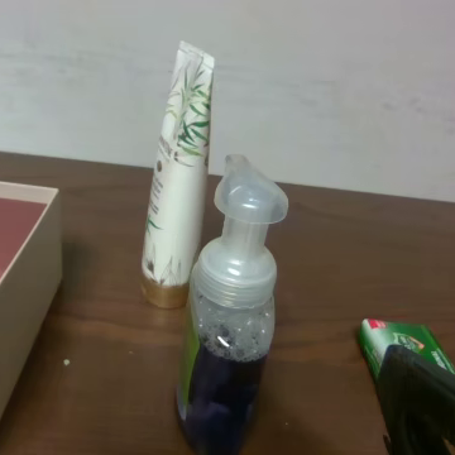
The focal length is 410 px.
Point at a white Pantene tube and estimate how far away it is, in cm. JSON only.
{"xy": [182, 157], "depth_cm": 29.2}
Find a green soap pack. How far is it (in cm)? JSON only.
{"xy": [382, 334], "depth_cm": 32.0}
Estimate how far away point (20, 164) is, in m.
0.59
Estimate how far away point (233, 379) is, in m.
0.21
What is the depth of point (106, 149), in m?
0.62
